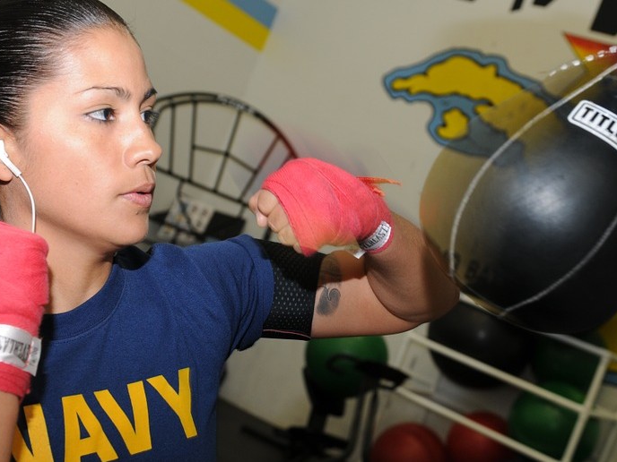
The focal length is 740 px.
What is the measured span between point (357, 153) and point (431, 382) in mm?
1145

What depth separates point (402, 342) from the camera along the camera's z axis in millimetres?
3375

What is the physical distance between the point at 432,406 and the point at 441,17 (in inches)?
71.5

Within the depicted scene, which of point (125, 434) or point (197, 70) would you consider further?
point (197, 70)

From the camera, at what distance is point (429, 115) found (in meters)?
3.46

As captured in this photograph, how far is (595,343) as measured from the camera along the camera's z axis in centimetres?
284

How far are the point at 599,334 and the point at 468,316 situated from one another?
548mm

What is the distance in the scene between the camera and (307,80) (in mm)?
3854

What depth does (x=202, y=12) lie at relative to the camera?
141 inches

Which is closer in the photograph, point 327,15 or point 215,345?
point 215,345

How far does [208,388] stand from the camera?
1.08m

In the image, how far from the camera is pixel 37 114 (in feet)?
3.10

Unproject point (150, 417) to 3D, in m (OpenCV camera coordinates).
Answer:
(-0.21, 0.25, 0.99)

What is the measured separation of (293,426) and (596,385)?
1273 mm

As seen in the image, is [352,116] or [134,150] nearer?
[134,150]

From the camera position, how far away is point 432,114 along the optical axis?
345 centimetres

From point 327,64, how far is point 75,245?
297cm

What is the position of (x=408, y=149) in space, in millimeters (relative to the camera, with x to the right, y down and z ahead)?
(470, -386, 3484)

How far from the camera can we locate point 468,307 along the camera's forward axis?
2850mm

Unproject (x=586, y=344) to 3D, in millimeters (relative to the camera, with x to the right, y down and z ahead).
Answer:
(1020, 417, 2747)

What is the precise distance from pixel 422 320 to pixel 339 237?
0.31 meters
